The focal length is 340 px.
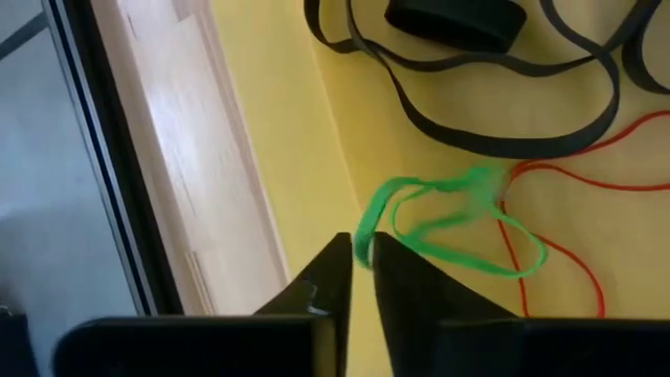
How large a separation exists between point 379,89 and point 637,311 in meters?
0.141

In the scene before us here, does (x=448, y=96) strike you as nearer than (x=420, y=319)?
No

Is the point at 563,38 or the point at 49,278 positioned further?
the point at 49,278

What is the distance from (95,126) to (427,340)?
0.850 feet

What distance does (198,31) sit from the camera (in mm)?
199

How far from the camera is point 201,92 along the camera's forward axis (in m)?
0.203

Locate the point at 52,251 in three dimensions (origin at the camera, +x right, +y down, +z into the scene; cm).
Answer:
(-113.7, 24.1, 133.8)

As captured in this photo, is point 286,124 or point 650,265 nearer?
point 650,265

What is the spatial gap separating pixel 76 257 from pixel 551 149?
1.571 meters

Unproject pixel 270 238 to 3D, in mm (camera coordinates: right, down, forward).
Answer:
(-39, 27, 196)

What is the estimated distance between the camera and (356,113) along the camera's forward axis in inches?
6.60

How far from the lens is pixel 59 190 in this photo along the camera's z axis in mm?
1252

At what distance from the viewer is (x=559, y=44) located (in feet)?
0.433

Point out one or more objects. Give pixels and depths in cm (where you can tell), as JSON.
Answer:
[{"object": "small black block", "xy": [454, 21], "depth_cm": 13.5}, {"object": "green rubber band", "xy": [450, 226]}]

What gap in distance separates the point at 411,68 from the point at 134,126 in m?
0.188

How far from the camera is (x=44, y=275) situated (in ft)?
4.543

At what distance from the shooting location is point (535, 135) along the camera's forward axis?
139 mm

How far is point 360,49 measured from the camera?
0.162 metres
